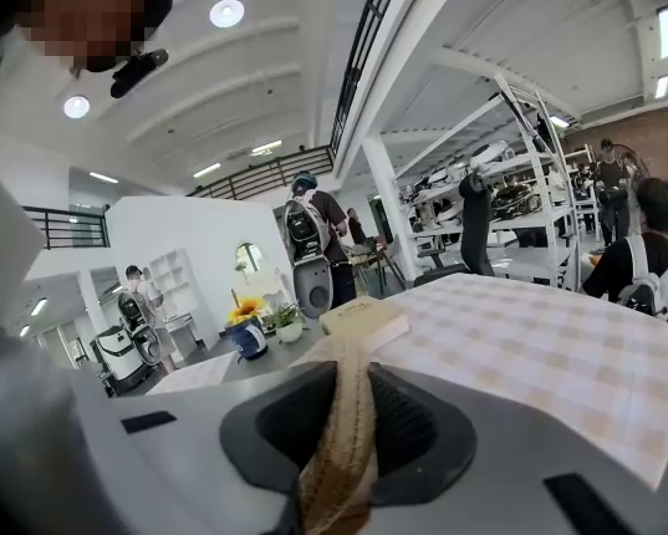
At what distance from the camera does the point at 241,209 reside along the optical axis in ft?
10.76

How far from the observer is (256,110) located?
4.87 m

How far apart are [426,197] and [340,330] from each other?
1998 mm

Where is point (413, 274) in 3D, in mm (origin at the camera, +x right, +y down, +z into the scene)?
(1202, 102, 2699)

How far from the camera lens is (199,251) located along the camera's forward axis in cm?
320.0

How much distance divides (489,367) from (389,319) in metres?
0.20

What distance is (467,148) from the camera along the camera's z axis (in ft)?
5.39

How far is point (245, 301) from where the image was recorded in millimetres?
439

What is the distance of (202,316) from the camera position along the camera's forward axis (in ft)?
10.29

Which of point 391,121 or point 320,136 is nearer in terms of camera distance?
point 391,121

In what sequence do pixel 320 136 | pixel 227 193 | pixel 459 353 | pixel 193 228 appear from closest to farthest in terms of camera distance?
pixel 459 353 → pixel 193 228 → pixel 227 193 → pixel 320 136

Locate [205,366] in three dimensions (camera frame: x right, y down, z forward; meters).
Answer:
(-0.436, 0.325, 0.531)

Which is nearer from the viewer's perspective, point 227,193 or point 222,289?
point 222,289

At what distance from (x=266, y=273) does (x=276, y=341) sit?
3.09 meters

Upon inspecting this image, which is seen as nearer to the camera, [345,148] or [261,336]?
[261,336]

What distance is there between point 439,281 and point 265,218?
11.097ft

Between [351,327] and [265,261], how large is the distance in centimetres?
329.1

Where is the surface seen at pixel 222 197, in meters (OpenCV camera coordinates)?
(-3.056, -1.900, 4.643)

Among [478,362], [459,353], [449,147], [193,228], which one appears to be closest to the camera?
[478,362]

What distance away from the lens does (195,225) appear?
3153mm

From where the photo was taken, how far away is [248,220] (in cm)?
332.1

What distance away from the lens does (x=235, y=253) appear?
331.2 cm

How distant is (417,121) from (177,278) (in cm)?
520.1
